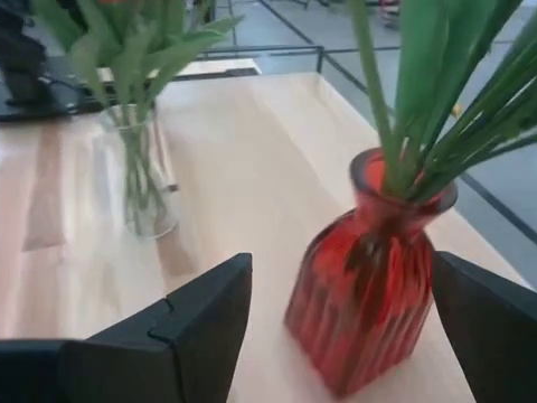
Would you say the vase located at [131, 144] is less than 58 centimeters from the gripper's fingertips? Answer yes or no.
Answer:
yes
